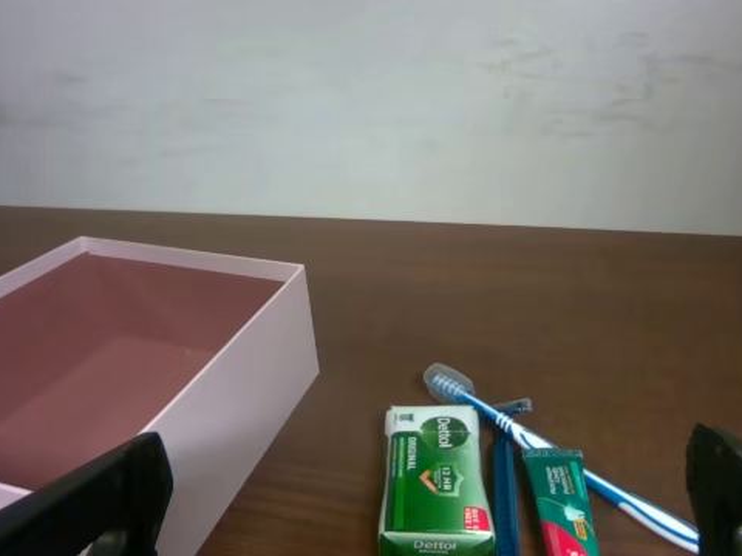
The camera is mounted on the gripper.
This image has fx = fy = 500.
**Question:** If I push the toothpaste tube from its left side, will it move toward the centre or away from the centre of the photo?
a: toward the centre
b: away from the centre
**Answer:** b

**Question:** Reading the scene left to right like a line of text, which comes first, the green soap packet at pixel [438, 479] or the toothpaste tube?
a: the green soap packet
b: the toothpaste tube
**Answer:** a

